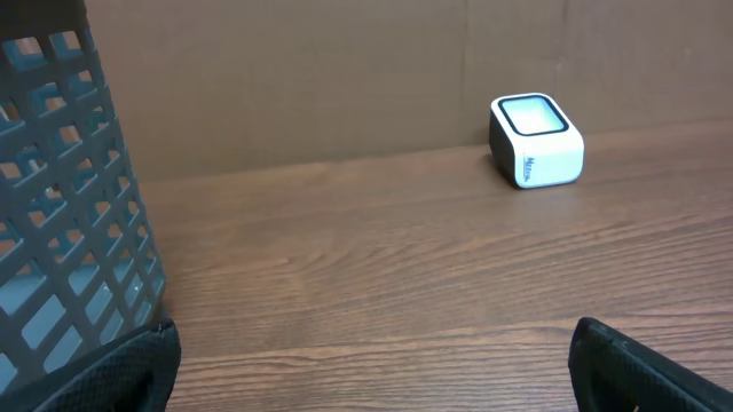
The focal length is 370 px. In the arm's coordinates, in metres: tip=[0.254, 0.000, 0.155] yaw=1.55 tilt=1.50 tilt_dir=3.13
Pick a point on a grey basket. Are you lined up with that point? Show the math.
Grey basket: at (83, 278)
Spot straight below the gripper: below the image
Offset right in the image ~ -0.182 m
Offset up in the image ~ 0.108 m
Image right, in the arm's axes = (cos(yaw), sin(yaw)) = (cos(1.55), sin(1.55)) = (0.021, 1.000)
Image up, in the arm's axes = (-sin(yaw), cos(yaw)) = (-1.000, 0.021)
Move = offset right * image right + offset up * image up = -0.182 * (0.021, 1.000) + 0.108 * (-1.000, 0.021) = (-0.112, -0.180) m
Goal = tip + move = (0.254, 0.000) + (-0.112, -0.180) = (0.142, -0.180) m
Distance to move = sqrt((-0.112)**2 + (-0.180)**2) = 0.212 m
Lined up (within 0.02 m)? 0.212 >= 0.02, so no
